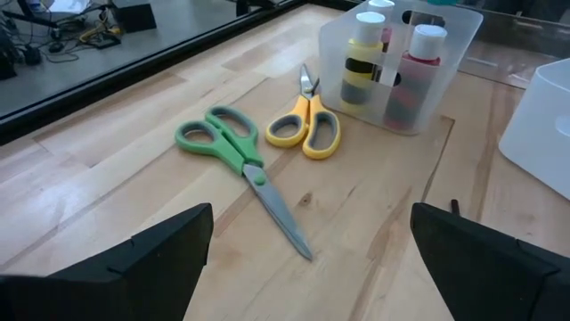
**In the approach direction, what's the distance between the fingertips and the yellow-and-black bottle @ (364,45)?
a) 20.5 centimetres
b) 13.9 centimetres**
a) 20.5 centimetres

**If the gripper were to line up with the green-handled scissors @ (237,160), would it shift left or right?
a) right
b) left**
b) left

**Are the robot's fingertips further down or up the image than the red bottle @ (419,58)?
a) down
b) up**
a) down

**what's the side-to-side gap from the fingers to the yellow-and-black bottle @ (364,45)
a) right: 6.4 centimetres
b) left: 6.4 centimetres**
a) right: 6.4 centimetres

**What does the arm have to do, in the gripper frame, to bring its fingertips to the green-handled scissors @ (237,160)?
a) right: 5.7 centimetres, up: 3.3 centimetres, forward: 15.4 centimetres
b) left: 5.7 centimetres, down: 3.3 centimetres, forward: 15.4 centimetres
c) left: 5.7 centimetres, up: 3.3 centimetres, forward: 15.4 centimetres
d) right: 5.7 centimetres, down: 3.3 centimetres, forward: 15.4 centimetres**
b) left: 5.7 centimetres, down: 3.3 centimetres, forward: 15.4 centimetres

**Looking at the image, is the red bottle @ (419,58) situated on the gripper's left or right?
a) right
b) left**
a) right

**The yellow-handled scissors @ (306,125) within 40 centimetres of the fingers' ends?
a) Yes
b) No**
a) Yes

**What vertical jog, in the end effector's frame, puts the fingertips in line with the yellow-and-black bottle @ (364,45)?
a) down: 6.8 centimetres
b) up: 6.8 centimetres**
b) up: 6.8 centimetres

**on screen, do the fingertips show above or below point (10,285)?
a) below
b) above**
b) above

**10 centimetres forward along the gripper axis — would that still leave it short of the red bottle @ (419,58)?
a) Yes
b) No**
a) Yes

